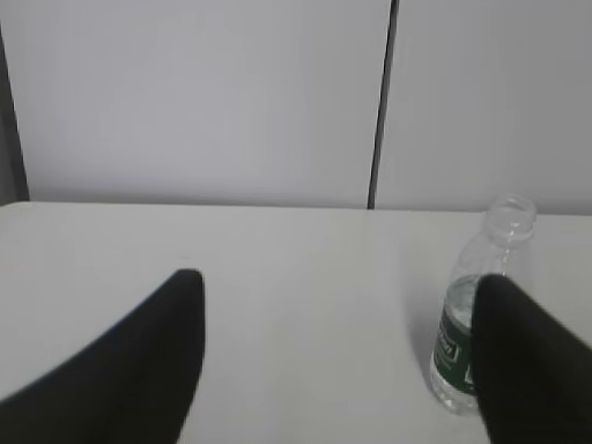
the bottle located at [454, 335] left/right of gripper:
Right
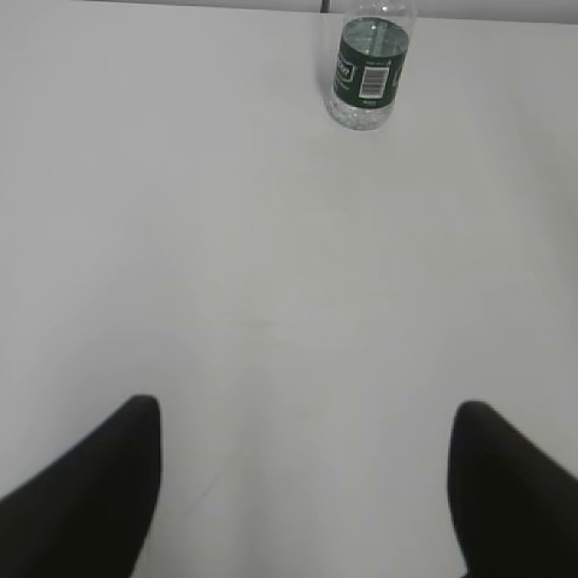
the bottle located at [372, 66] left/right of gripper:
Right
